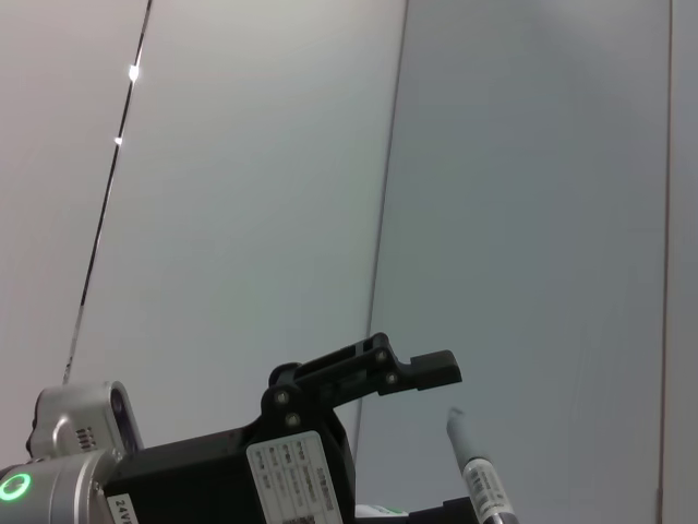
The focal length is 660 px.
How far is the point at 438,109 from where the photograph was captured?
0.879 m

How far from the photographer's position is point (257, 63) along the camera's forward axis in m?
0.879

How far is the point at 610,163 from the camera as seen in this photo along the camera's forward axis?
64.0cm

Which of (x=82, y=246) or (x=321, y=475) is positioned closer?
(x=321, y=475)

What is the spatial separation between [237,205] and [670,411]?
1.770ft

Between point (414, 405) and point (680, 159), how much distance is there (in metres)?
0.391

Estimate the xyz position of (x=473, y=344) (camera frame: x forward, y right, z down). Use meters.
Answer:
(0.729, 0.129, 0.089)

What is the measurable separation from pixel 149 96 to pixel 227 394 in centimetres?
37.3

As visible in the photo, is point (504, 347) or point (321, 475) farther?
point (504, 347)

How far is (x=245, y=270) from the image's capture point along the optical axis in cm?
83.2

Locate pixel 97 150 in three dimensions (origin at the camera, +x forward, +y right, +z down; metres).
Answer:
(0.769, -0.299, -0.131)

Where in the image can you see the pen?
[474,463]

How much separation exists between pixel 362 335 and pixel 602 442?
0.379m

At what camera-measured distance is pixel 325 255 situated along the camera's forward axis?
0.886m

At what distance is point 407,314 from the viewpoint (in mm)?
836

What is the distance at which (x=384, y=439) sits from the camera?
814mm

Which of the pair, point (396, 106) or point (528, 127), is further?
point (396, 106)

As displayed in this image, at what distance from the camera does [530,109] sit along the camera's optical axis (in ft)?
2.431
